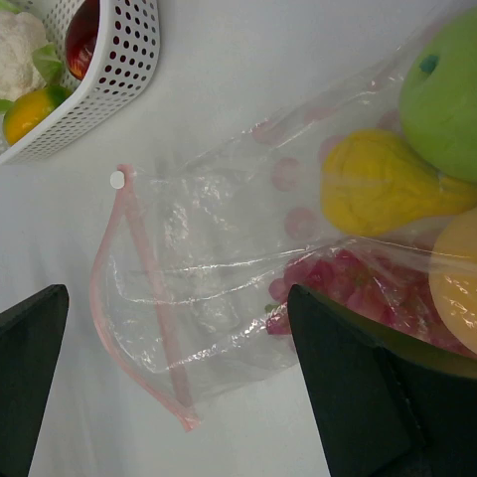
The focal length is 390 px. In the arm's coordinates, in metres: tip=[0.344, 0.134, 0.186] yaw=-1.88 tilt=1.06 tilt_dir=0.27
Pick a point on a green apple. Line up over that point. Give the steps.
Green apple: pixel (447, 94)
Where the gripper would land: (344, 261)
Gap right in the image ≈ 0.068 m
Gap up in the image ≈ 0.082 m
Image right, in the arm's axes = (cos(yaw), sin(yaw)) = (cos(-1.88), sin(-1.88)) = (-0.304, -0.953)
Image up, in the arm's axes = (-sin(yaw), cos(yaw)) = (0.953, -0.304)
Move = gap right × image right + gap up × image up = 0.068 × (-0.304, -0.953) + 0.082 × (0.953, -0.304) = (0.057, -0.090) m
Target = tip + move = (0.344, 0.134) + (0.057, -0.090) = (0.401, 0.044) m
Distance to move = √(0.057² + (-0.090)²) = 0.107 m
Already lined up (within 0.02 m)? 0.107 ≥ 0.02, so no
